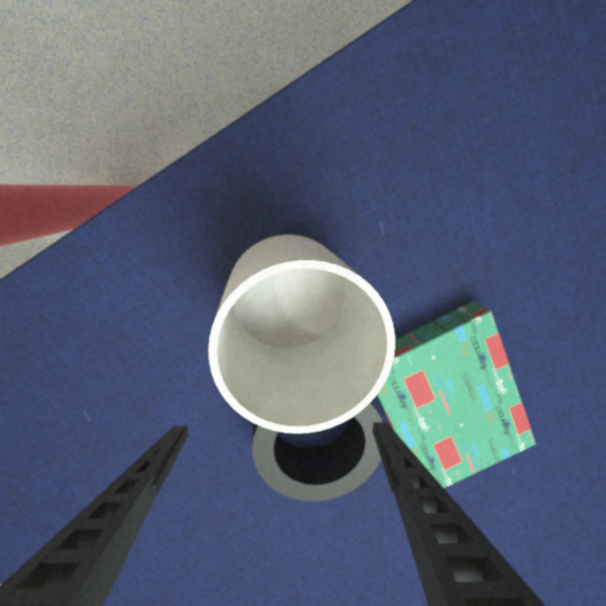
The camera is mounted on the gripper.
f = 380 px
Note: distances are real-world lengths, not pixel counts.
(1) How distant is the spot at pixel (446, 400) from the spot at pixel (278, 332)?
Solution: approximately 158 mm
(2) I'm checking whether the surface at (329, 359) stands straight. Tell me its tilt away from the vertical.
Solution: approximately 0 deg
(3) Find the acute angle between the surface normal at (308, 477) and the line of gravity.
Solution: approximately 90 deg
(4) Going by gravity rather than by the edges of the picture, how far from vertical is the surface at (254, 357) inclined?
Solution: approximately 1 deg
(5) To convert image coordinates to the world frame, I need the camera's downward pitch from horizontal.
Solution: approximately 72 deg
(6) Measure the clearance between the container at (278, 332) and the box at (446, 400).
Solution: approximately 36 mm
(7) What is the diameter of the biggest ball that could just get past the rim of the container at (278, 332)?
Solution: approximately 94 mm
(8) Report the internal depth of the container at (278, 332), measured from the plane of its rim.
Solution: approximately 114 mm
